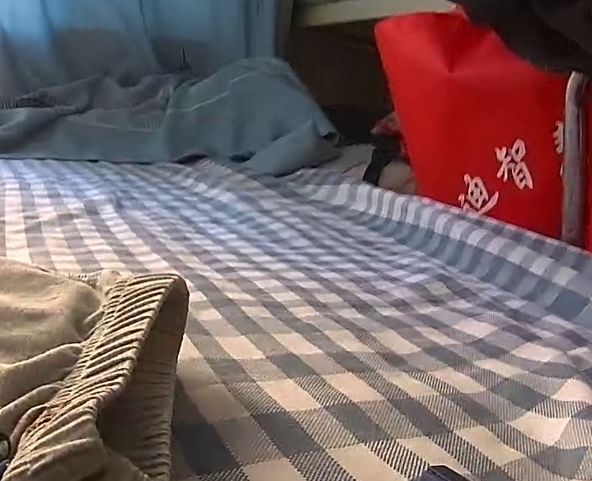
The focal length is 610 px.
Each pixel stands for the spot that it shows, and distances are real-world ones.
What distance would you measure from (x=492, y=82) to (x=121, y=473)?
1.717ft

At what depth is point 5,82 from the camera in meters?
1.302

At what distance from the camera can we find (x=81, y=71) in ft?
4.520

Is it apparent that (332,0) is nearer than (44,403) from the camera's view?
No

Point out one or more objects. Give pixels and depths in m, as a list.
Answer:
- ribbed waistband (120,381): 0.144 m

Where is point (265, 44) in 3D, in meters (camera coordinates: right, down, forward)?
(-0.063, -0.460, 1.399)

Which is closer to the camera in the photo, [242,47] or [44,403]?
[44,403]

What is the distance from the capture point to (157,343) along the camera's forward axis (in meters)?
0.173

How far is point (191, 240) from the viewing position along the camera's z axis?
498 mm

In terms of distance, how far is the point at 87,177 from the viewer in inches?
30.62

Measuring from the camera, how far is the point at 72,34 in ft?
4.440

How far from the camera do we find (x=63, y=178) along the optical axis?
75.3 cm

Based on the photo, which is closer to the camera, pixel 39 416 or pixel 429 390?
pixel 39 416

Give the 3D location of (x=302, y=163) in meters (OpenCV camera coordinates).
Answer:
(0.011, -0.126, 1.012)

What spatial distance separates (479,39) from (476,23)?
1.11 inches

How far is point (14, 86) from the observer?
131.3 centimetres

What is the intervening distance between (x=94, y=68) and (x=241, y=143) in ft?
1.606

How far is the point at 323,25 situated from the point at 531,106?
0.952 metres
